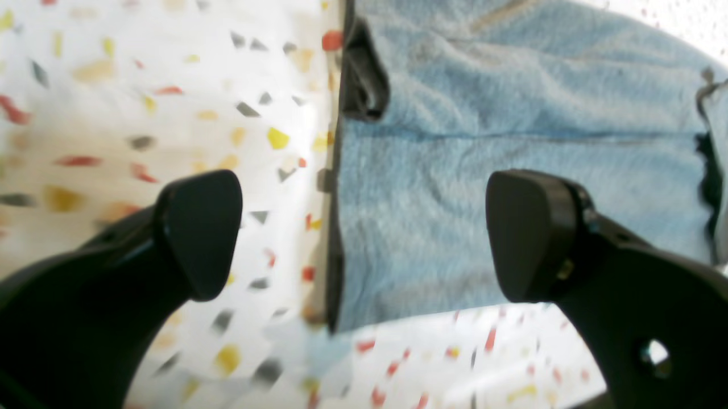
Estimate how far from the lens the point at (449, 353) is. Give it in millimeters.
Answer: 210
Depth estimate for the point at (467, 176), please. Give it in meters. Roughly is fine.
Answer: 0.21
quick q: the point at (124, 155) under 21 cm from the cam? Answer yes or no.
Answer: Yes.
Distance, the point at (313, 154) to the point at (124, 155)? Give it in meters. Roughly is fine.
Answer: 0.09
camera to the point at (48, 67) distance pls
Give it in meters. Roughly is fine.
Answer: 0.14
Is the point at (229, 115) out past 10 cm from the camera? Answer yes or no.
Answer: Yes.
